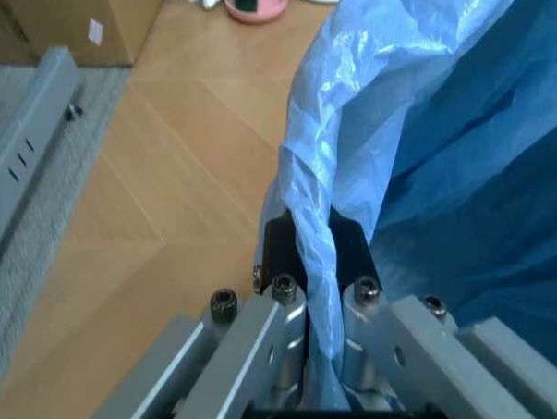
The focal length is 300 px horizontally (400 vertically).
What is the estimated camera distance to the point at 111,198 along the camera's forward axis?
0.603 m

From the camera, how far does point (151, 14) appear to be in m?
0.950

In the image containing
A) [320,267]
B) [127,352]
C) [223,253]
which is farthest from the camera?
[223,253]

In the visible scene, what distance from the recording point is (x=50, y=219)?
577mm

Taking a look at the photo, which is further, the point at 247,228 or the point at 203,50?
the point at 203,50

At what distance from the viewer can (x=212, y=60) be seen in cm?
82.3

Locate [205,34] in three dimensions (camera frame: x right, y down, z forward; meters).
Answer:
(-0.215, -0.388, 0.887)

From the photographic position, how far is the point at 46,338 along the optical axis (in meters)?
0.473

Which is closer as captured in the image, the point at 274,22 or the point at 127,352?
the point at 127,352

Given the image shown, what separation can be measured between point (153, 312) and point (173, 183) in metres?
0.211

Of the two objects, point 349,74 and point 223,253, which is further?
point 223,253

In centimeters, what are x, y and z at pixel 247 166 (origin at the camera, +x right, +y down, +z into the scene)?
(-6.6, -7.0, 64.1)

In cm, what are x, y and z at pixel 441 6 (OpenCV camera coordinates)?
(5.8, -5.4, 10.4)

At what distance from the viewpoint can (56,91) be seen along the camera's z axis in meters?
0.703

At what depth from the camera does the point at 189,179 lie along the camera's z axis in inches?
24.57

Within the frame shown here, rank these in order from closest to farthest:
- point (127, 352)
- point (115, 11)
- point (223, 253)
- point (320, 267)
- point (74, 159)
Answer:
1. point (320, 267)
2. point (127, 352)
3. point (223, 253)
4. point (74, 159)
5. point (115, 11)

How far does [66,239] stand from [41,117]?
245 millimetres

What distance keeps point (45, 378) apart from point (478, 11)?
0.590 metres

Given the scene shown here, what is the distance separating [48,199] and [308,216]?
27.23 inches

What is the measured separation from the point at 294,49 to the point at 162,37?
1.281 ft

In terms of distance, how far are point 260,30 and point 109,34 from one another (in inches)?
16.31

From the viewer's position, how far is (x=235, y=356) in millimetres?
71

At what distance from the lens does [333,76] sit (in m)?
0.096
